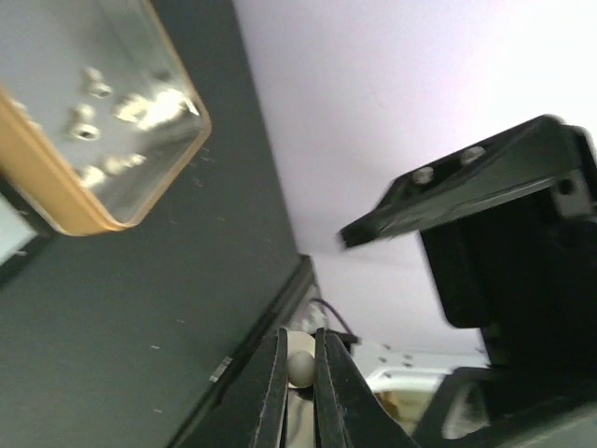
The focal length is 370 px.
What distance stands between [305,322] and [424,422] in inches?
24.01

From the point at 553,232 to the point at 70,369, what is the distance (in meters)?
0.32

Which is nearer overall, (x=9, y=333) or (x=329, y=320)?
(x=9, y=333)

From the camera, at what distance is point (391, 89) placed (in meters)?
0.64

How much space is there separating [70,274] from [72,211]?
0.190ft

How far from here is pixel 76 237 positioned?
297 millimetres

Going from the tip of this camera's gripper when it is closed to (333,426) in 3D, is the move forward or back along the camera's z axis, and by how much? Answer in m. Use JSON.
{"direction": "back", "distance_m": 0.039}

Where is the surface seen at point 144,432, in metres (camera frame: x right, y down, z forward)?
(-0.145, 0.191, 0.335)

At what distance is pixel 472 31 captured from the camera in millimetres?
579

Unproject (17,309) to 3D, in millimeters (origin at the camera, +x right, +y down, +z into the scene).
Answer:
(-194, 57, 248)

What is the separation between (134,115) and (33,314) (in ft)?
0.66

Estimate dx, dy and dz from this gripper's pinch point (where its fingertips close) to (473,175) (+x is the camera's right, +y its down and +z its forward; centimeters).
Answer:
(4.9, -4.7, 0.8)

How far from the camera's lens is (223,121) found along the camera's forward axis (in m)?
0.53

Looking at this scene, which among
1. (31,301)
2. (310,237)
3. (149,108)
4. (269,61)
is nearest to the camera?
(31,301)

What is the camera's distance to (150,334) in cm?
35.7

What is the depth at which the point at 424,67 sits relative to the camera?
61.5 centimetres

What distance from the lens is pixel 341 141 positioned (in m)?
0.69

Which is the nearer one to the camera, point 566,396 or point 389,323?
point 566,396

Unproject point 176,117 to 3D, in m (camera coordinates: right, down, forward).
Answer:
(-0.136, -0.121, 0.403)

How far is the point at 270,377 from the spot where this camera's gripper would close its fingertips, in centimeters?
2.8

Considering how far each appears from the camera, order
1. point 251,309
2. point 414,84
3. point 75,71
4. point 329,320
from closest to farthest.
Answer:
point 75,71, point 251,309, point 414,84, point 329,320

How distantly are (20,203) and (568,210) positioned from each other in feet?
1.01

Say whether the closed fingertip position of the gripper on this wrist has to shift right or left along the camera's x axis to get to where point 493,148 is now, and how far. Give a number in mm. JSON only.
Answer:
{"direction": "right", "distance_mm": 62}

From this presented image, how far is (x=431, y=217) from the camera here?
98 millimetres

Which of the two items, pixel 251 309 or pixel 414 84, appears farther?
pixel 414 84

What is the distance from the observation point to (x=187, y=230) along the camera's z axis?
42.9 cm

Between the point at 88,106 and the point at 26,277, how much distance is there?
151mm
